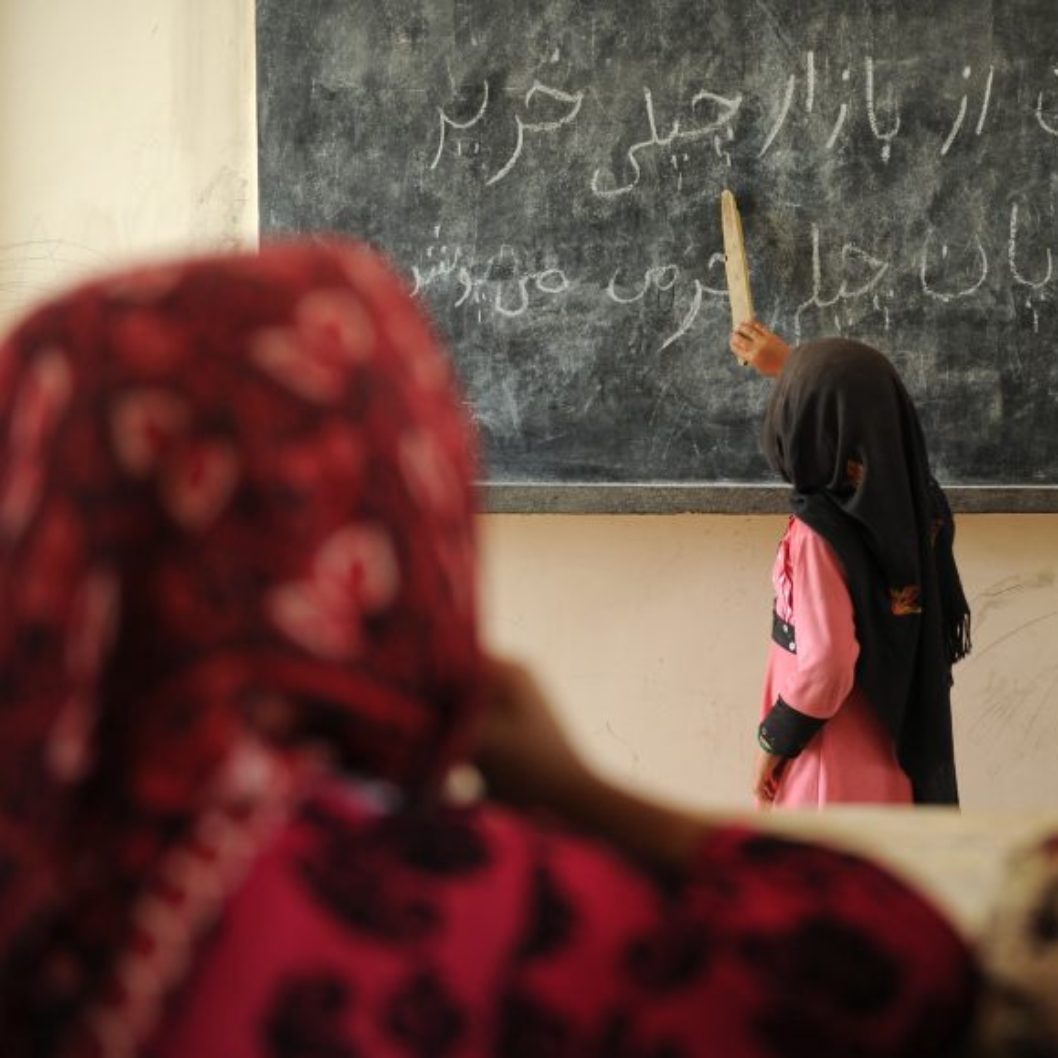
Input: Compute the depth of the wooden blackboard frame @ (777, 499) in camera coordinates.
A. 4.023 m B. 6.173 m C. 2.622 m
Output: A
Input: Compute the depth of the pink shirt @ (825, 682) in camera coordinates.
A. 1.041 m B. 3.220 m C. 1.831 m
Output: B
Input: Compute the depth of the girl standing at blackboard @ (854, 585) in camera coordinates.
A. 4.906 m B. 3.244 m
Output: B
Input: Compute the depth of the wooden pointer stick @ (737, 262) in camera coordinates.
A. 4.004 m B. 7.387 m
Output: A
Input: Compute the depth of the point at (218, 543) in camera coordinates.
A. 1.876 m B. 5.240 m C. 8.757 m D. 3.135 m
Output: A
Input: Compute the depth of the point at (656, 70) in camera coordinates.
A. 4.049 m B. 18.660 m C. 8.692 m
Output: A
